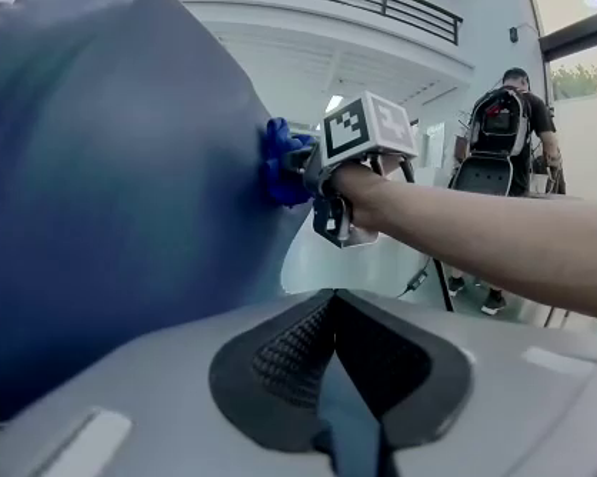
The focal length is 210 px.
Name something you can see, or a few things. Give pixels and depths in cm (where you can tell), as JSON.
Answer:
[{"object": "chair", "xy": [74, 183]}, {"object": "cloth", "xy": [279, 186], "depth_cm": 31.4}]

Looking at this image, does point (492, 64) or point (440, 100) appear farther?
point (440, 100)

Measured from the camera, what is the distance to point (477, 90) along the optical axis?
175.9 centimetres

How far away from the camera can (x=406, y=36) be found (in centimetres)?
163.5

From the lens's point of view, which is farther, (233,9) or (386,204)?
(233,9)

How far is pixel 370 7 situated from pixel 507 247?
351.6 centimetres

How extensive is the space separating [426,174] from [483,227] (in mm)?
2838

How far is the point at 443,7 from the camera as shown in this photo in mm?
1583

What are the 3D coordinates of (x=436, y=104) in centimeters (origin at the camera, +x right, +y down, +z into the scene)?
(232.7, -222.5, 269.2)

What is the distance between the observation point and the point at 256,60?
2.956 metres

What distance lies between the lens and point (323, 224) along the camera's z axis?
257 millimetres

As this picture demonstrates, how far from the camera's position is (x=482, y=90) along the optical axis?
1.688 metres

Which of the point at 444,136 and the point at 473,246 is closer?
the point at 473,246

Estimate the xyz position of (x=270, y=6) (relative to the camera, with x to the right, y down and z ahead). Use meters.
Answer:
(-0.470, -2.596, 1.600)

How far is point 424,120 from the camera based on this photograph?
3.081 metres

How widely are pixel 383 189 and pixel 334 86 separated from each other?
14.728ft

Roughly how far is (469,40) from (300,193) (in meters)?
3.868

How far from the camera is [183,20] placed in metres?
0.138
